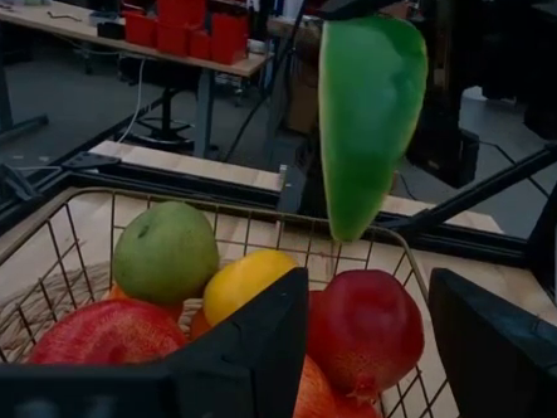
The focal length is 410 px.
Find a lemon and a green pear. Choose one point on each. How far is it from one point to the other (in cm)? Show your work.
Lemon: at (248, 276), depth ~ 28.1 cm
Green pear: at (166, 251), depth ~ 28.3 cm
Offset across the image ~ 6.0 cm
Depth offset = 28.3 - 28.1 = 0.2 cm
Straight-line distance = sqrt(offset across the image**2 + depth offset**2) = sqrt(6.0**2 + 0.2**2) = 6.0 cm
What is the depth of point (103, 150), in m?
0.699
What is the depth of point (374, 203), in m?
0.171
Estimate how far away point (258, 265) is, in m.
0.289
